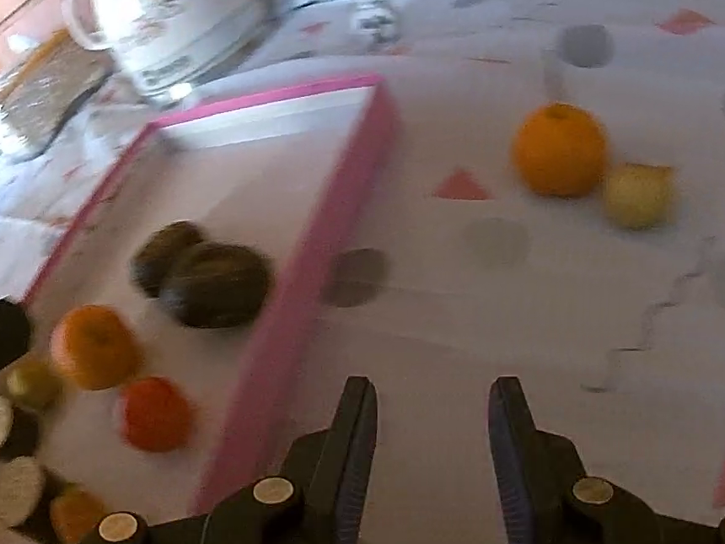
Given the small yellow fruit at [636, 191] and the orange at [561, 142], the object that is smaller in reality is the small yellow fruit.
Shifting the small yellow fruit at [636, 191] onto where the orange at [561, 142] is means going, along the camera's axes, 27 mm left, 21 mm up and 12 mm forward.
